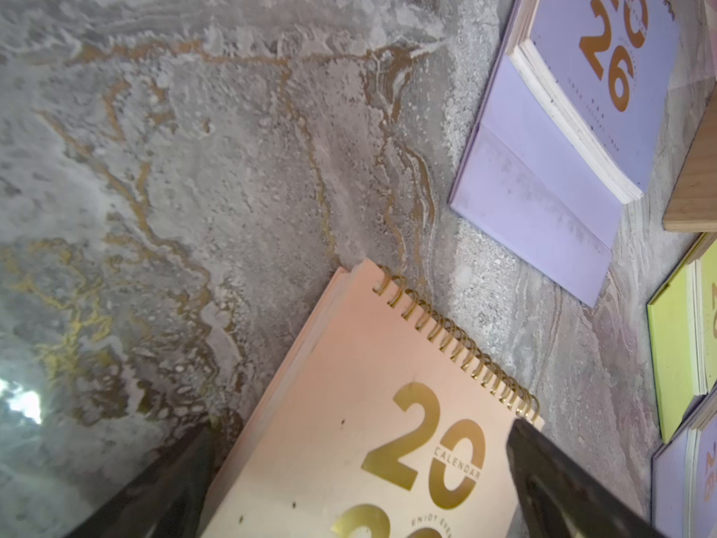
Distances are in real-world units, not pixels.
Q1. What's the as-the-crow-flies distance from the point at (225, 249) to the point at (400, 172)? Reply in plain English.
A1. The straight-line distance between the point at (225, 249) and the point at (400, 172) is 7.5 centimeters.

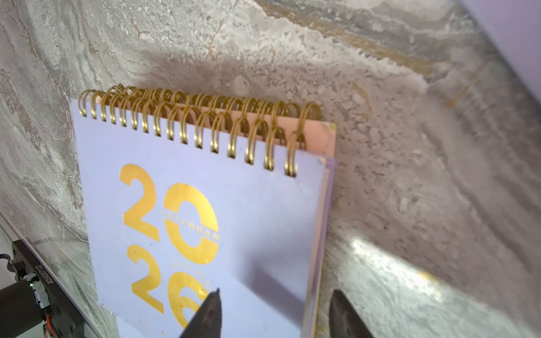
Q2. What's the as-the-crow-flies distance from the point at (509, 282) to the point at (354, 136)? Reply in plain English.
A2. The straight-line distance between the point at (509, 282) and the point at (354, 136) is 7.4 centimeters.

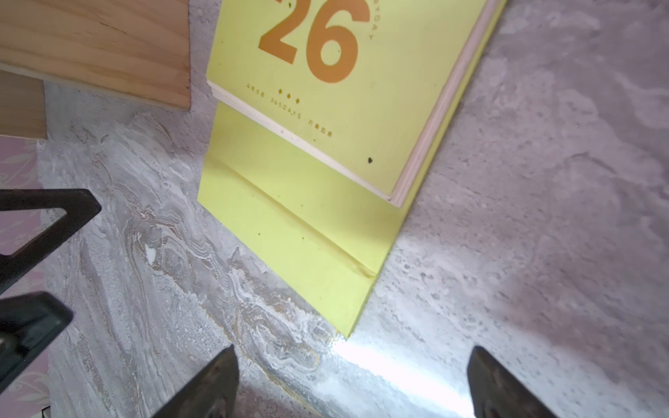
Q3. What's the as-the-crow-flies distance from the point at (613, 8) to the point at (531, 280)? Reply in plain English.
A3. The straight-line distance between the point at (613, 8) and the point at (531, 280) is 9.1 centimeters.

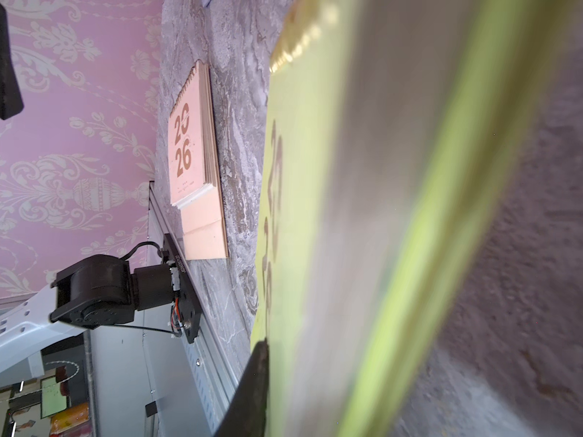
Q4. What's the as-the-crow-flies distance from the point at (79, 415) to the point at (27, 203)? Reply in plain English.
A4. The straight-line distance between the point at (79, 415) and the point at (27, 203) is 89.9 centimeters.

